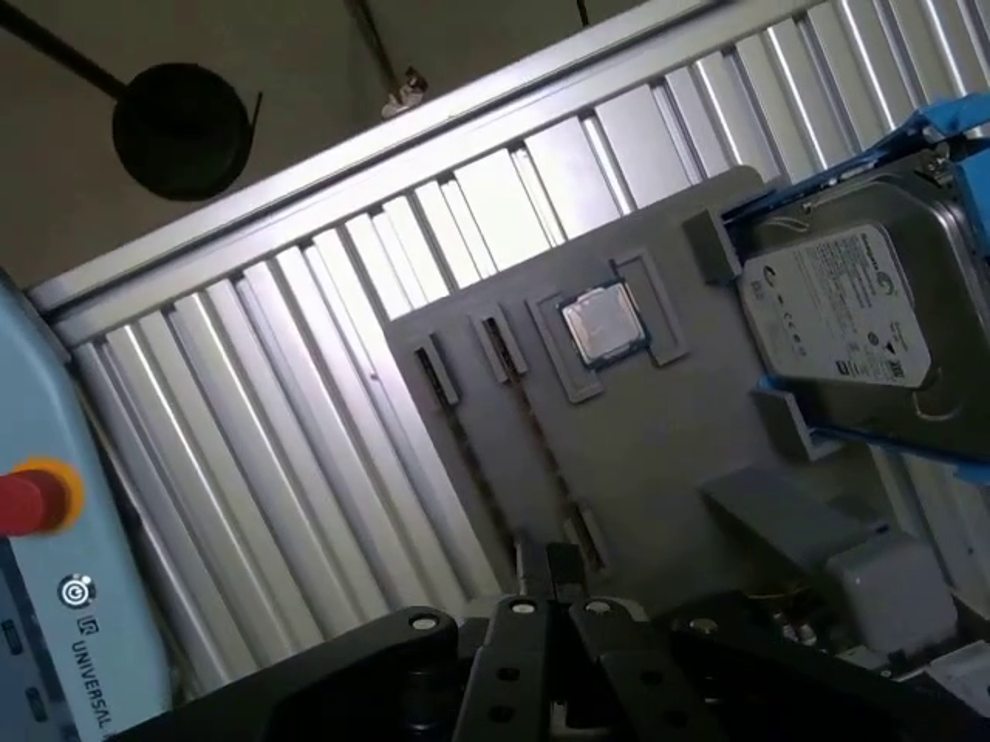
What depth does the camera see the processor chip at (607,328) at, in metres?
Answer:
0.300 metres.
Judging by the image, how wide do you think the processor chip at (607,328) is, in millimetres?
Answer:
About 33 millimetres across.
